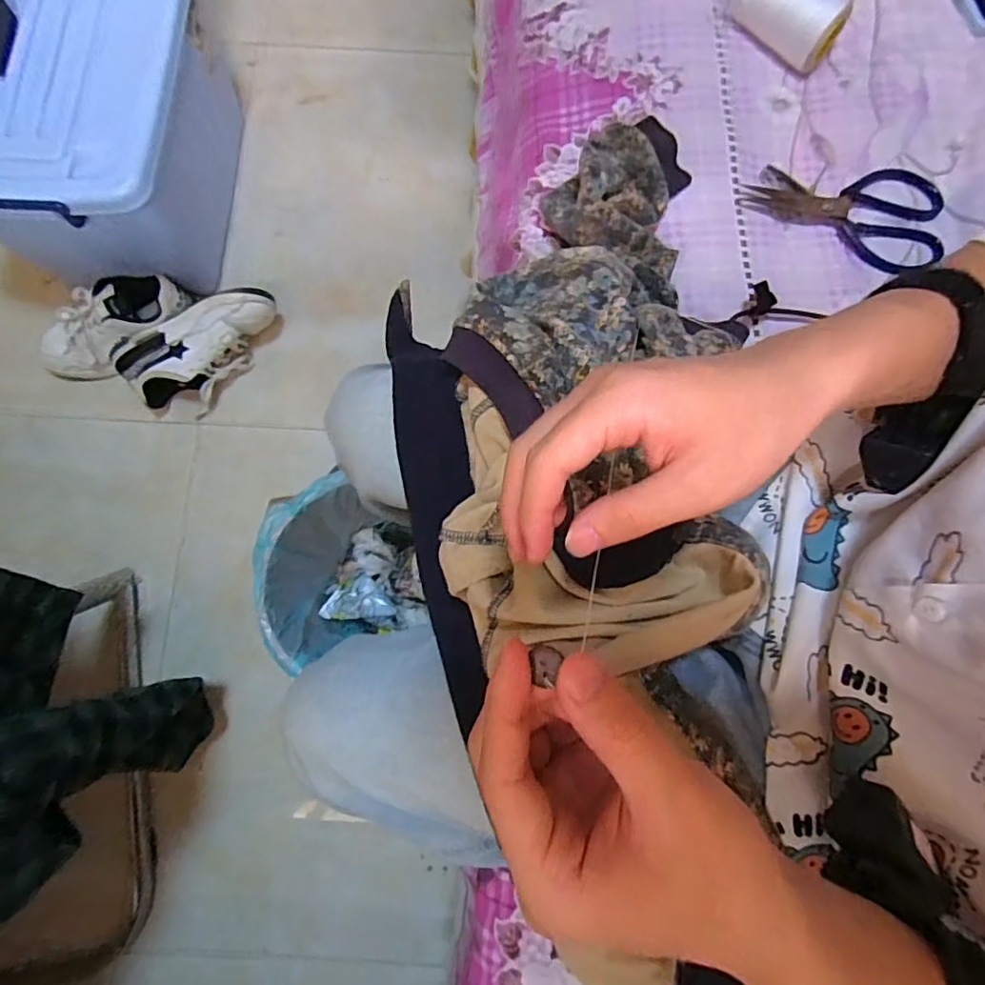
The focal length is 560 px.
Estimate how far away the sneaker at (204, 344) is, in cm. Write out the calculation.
Opposite edges: (120, 376), (272, 296)
True span across the view ≈ 28.8 cm
Span in the image = √((272 - 120)² + (376 - 296)²) = 172 px
Depth = focal length · true span / span in the image = 560 · 28.8 / 172 = 93.8 cm
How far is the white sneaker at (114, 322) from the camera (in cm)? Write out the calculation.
Opposite edges: (52, 375), (160, 275)
True span across the view ≈ 24.3 cm
Span in the image = √((160 - 52)² + (375 - 275)²) = 147 px
Depth = focal length · true span / span in the image = 560 · 24.3 / 147 = 92.6 cm
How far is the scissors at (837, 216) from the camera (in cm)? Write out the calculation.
Opposite edges: (740, 201), (944, 205)
True span across the view ≈ 19.9 cm
Span in the image = √((944 - 740)² + (205 - 201)²) = 204 px
Depth = focal length · true span / span in the image = 560 · 19.9 / 204 = 54.6 cm
